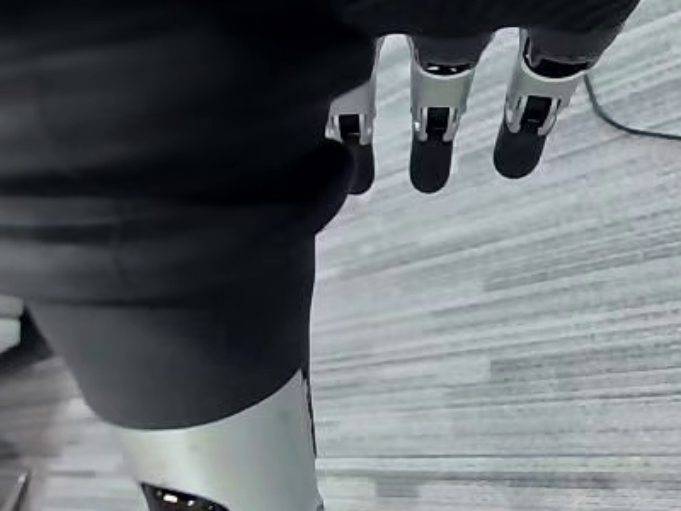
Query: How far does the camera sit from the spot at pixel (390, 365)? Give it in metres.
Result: Approximately 0.745 m.
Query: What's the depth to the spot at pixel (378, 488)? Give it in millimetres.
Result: Approximately 692 mm.
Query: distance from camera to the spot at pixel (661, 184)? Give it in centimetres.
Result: Approximately 60.0 cm.
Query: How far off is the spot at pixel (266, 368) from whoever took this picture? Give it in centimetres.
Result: Approximately 6.4 cm.
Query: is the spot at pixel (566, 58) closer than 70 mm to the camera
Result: No.
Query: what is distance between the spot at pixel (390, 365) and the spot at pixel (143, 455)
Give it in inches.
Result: Approximately 27.6 in.
